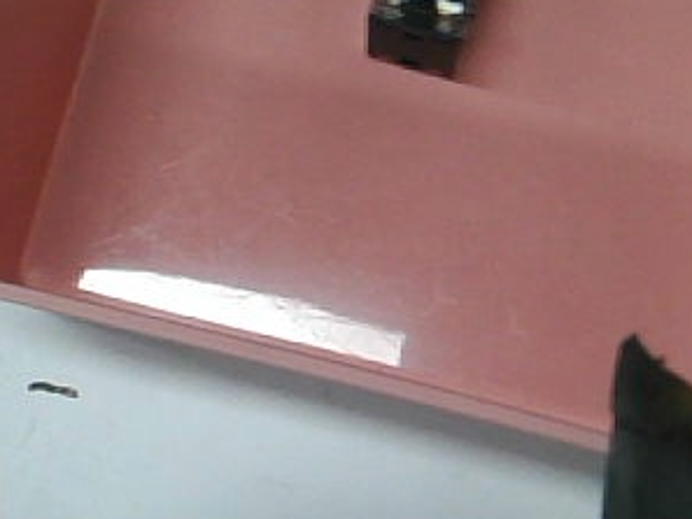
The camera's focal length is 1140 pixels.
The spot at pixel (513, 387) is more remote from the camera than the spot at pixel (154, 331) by 3.6 inches.
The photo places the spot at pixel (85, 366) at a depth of 13.8 inches.
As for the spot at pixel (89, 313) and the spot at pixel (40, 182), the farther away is the spot at pixel (40, 182).
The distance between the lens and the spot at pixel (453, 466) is 13.7 inches.
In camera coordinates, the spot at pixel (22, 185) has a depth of 13.4 inches.
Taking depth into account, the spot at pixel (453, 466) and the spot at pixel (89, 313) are 5.3 inches apart.
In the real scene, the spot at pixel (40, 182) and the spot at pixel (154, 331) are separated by 4.6 inches, point to point.
